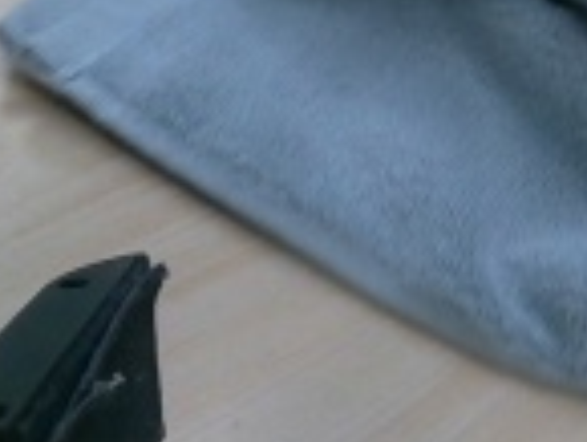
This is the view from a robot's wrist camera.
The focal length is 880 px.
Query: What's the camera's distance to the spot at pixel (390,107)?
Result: Roughly 23 centimeters.
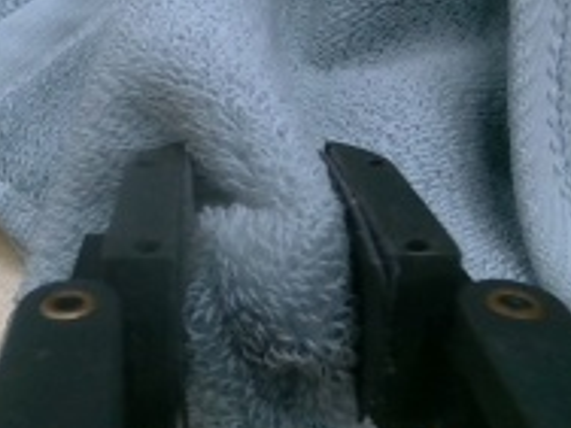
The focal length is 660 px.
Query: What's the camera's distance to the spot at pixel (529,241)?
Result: Roughly 11 centimeters.
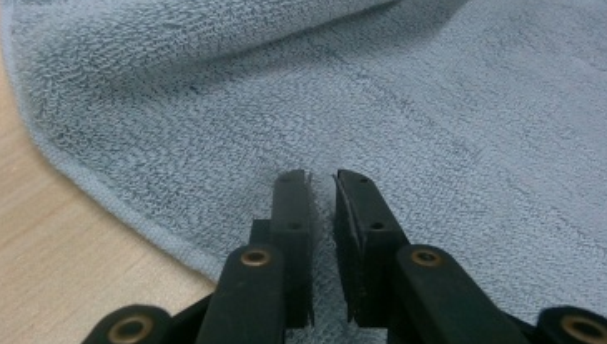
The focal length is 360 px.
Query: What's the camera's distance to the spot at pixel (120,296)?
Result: Roughly 9 centimeters.
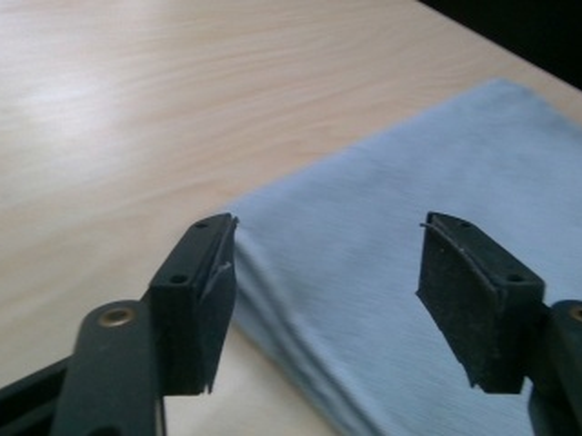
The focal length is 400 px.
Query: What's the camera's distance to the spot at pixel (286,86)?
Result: Roughly 33 centimeters.
